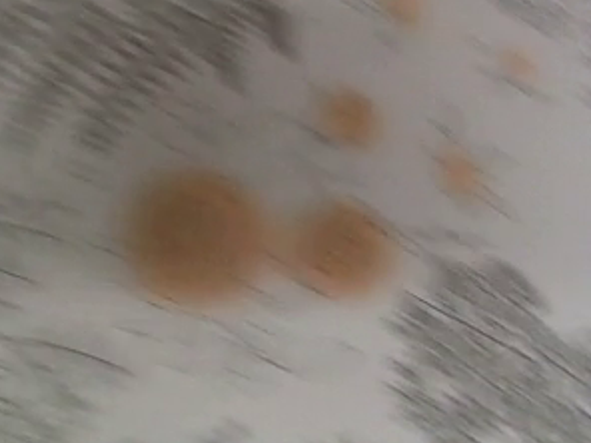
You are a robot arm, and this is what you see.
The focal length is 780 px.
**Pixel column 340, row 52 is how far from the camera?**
0.237 meters

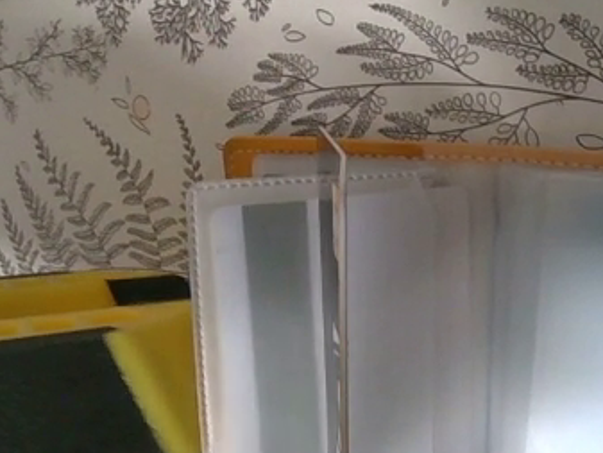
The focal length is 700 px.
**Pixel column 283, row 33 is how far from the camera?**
0.180 meters

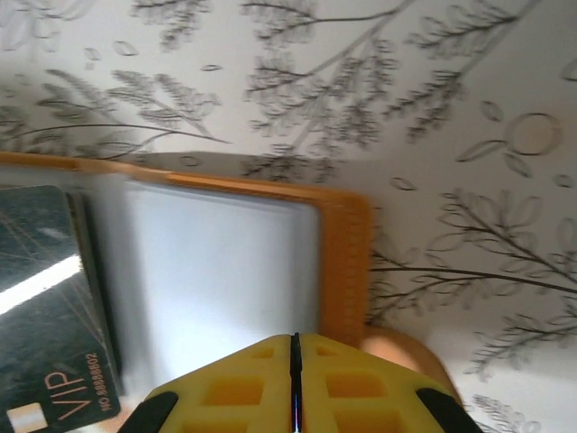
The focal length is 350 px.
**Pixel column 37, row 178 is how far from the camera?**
0.113 meters

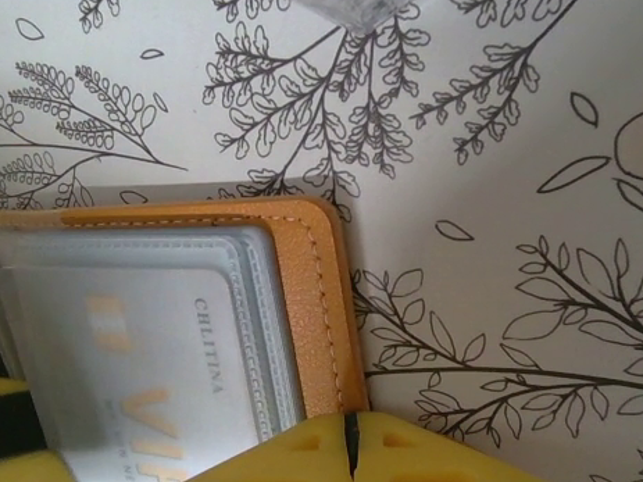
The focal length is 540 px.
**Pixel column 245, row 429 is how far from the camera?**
0.098 meters

